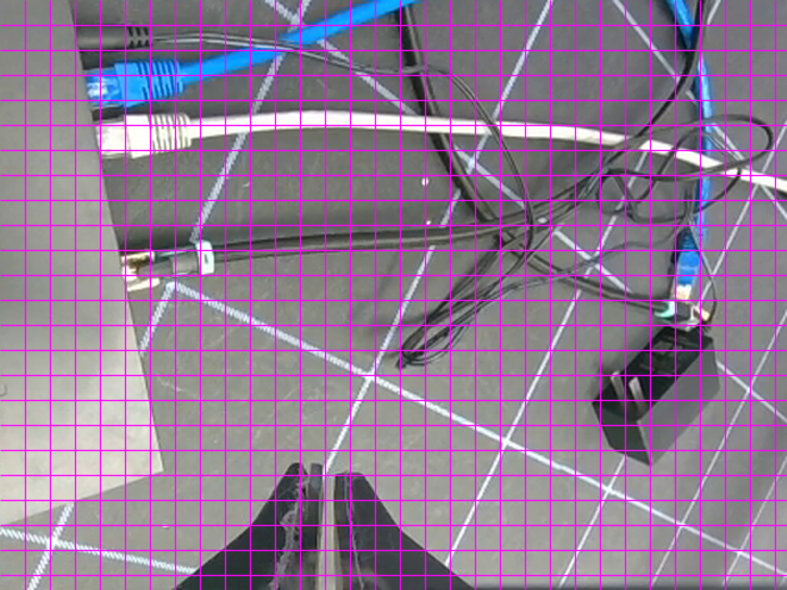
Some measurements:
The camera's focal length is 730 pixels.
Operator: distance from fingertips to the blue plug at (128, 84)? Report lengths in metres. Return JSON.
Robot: {"answer_m": 0.154}
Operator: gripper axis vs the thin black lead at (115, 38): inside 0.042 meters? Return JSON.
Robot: {"answer": false}
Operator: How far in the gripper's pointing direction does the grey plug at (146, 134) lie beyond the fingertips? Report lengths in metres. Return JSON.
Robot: {"answer_m": 0.134}
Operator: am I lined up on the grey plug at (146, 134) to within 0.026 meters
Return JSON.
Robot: {"answer": false}
